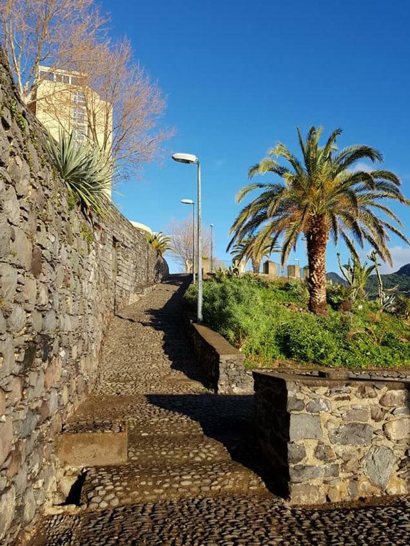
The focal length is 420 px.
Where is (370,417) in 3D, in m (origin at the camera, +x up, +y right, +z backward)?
(-1.35, 1.55, -3.90)

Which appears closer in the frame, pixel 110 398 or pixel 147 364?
pixel 110 398

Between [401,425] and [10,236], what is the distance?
151 inches

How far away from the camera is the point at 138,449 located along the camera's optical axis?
4496 millimetres

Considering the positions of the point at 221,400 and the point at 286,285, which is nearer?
the point at 221,400

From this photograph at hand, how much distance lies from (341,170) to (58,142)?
9623mm

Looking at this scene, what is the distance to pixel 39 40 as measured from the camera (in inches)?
475

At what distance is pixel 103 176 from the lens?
6.50m

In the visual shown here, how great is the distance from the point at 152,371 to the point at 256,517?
532 cm

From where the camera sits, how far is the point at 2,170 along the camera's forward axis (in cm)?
295

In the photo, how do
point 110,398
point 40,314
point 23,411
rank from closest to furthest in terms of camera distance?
point 23,411 < point 40,314 < point 110,398

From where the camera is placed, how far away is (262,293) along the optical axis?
15533 millimetres

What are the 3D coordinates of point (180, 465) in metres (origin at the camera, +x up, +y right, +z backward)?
(-1.95, -0.25, -4.21)

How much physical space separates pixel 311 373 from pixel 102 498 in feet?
19.3

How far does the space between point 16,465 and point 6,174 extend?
212cm

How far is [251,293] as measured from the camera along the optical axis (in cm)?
1076

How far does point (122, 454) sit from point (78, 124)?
14.3 meters

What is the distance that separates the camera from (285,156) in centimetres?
1316

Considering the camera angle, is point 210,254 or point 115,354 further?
point 210,254

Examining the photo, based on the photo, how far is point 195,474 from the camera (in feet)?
13.2

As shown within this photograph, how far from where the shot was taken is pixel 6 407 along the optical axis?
2909 mm

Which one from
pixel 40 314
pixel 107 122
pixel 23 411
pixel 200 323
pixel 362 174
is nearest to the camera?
pixel 23 411

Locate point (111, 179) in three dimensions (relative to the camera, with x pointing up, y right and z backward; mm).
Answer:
(1508, -1510, -6705)
